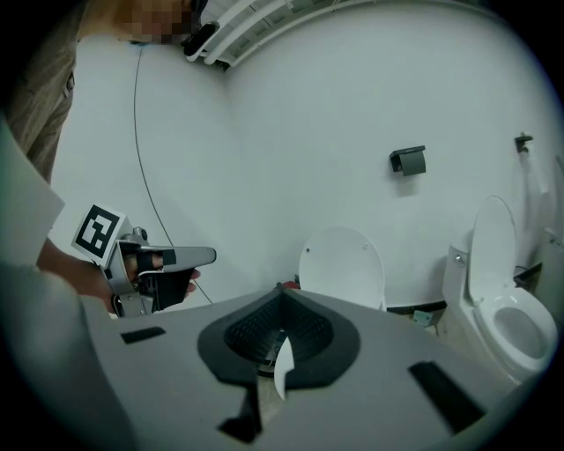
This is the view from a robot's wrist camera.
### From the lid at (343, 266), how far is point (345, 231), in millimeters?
151

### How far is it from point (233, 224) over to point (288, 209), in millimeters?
423

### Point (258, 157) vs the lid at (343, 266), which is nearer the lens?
lid at (343, 266)

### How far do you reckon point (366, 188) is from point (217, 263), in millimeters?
1015

